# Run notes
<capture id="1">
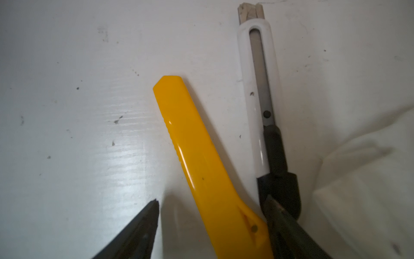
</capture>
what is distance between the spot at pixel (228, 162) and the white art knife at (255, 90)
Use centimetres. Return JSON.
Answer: {"estimate_cm": 5.5}
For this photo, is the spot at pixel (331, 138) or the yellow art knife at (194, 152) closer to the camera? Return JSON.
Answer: {"estimate": "yellow art knife at (194, 152)"}
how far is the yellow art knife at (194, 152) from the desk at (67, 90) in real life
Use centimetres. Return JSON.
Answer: {"estimate_cm": 10.7}
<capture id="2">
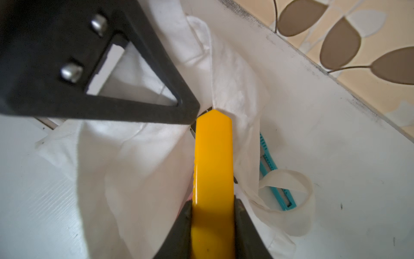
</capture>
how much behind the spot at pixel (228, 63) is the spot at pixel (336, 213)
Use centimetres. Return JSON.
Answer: {"estimate_cm": 15.1}
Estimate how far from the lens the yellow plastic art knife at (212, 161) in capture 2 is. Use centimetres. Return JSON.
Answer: {"estimate_cm": 9.1}
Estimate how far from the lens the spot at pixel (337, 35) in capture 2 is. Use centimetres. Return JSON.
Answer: {"estimate_cm": 29.2}
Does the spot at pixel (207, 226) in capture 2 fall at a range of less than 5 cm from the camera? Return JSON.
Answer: {"estimate": false}
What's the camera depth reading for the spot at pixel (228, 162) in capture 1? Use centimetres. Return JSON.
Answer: {"estimate_cm": 11.0}
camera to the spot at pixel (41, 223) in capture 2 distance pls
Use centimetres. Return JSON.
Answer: {"estimate_cm": 20.6}
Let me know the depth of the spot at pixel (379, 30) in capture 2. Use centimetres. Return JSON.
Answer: {"estimate_cm": 25.6}
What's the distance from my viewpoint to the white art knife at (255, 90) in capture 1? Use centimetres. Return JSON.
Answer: {"estimate_cm": 11.2}
